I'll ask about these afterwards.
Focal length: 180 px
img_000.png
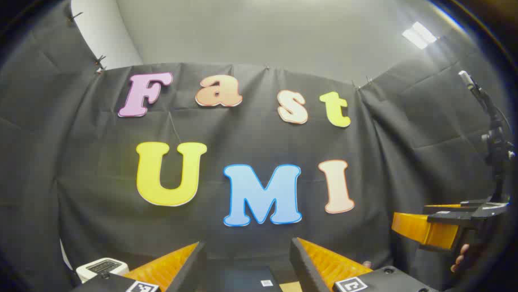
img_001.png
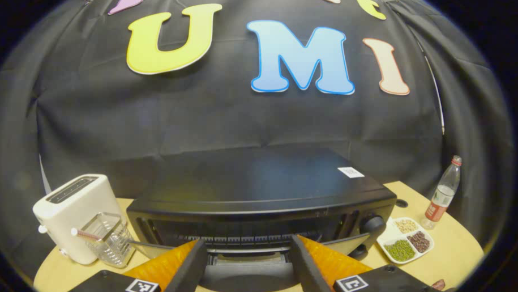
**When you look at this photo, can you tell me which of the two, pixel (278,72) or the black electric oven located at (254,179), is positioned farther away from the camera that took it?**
Comparing the black electric oven located at (254,179) and pixel (278,72), the more distant object is pixel (278,72).

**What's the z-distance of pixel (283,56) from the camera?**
From the viewpoint of this photo, pixel (283,56) is 47.8 cm away.

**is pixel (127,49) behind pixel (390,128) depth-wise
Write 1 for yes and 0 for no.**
0

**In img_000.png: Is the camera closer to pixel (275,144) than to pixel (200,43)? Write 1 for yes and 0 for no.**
1

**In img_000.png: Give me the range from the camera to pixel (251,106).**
The distance from the camera to pixel (251,106) is 93.7 cm.

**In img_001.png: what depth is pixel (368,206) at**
Pixel (368,206) is at a depth of 17.5 cm.

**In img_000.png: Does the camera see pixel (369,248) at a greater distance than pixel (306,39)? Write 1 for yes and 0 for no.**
0

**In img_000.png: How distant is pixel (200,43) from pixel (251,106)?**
In the real scene, pixel (251,106) and pixel (200,43) are separated by 164.4 cm, point to point.

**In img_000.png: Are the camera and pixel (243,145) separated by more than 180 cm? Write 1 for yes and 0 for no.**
0

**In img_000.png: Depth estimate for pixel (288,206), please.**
Pixel (288,206) lies at roughly 77.1 cm from the camera.

